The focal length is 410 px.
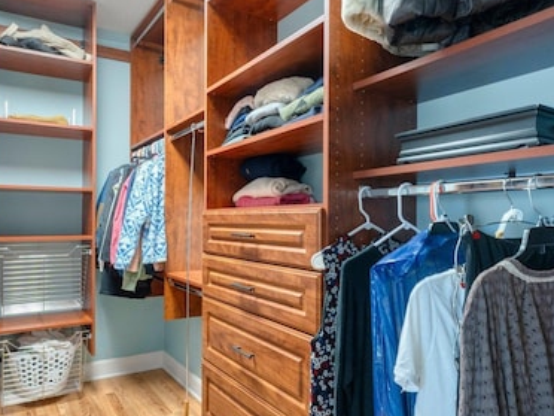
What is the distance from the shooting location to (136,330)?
2987mm

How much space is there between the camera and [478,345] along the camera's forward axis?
0.88 meters

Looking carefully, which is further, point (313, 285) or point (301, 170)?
point (301, 170)

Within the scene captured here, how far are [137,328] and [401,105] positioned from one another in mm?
2500

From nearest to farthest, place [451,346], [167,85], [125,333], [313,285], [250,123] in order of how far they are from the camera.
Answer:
1. [451,346]
2. [313,285]
3. [250,123]
4. [167,85]
5. [125,333]

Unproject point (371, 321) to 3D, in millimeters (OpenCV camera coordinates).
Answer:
(241, 302, 1117)

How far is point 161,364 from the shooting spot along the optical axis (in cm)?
308

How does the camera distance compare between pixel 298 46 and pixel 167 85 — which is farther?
pixel 167 85

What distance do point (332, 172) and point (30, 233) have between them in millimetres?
2278

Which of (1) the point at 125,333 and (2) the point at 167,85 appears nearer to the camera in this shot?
(2) the point at 167,85

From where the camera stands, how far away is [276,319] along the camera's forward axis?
1.33m

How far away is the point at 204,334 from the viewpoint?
5.69 feet

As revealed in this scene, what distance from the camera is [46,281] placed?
2.60 m

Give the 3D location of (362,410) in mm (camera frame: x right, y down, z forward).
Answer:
(219, 540, 1109)

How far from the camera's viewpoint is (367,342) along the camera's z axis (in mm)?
1132

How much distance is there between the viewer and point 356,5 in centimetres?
107

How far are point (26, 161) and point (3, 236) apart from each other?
20.7 inches

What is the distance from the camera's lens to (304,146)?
168cm

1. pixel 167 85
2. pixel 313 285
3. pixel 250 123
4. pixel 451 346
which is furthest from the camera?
pixel 167 85

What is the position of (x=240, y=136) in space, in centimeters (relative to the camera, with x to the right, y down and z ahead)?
(-16, -29, 170)

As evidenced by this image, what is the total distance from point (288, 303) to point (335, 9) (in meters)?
0.89

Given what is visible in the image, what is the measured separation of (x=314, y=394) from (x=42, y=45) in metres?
2.50

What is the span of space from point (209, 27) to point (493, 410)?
1727mm
